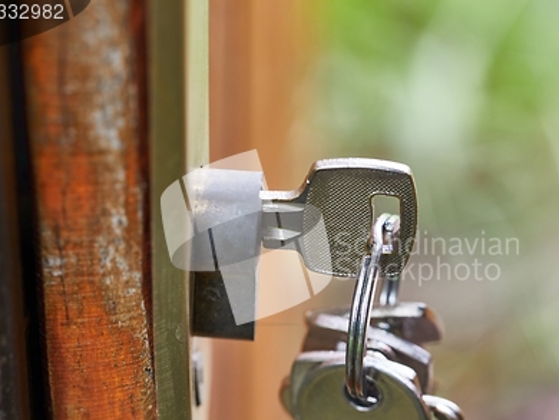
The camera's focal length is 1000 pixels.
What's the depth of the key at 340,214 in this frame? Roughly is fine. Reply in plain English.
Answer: Seen from the camera, the key at 340,214 lies at a depth of 0.16 metres.
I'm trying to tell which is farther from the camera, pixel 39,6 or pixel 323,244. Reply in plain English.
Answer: In terms of distance to the camera, between pixel 39,6 and pixel 323,244 the larger belongs to pixel 323,244.
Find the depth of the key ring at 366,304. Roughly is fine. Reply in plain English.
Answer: Seen from the camera, the key ring at 366,304 lies at a depth of 0.16 metres.
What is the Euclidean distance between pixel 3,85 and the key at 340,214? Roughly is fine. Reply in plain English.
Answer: The distance from pixel 3,85 to the key at 340,214 is 0.06 metres.
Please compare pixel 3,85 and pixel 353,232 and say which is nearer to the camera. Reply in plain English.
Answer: When pixel 3,85 and pixel 353,232 are compared by distance to the camera, the closer is pixel 3,85.
